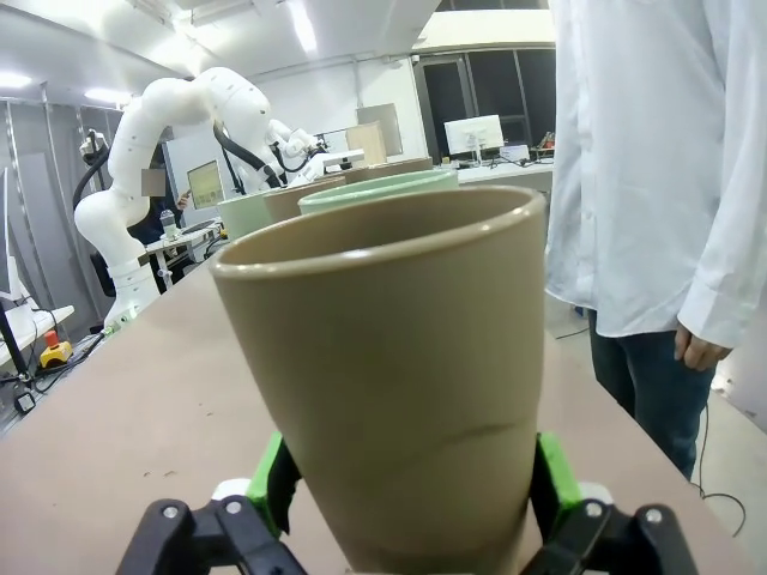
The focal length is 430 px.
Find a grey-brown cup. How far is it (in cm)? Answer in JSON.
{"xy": [387, 316], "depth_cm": 6.2}
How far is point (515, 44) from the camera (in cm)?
534.8
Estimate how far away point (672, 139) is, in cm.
40.7
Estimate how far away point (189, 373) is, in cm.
43.0
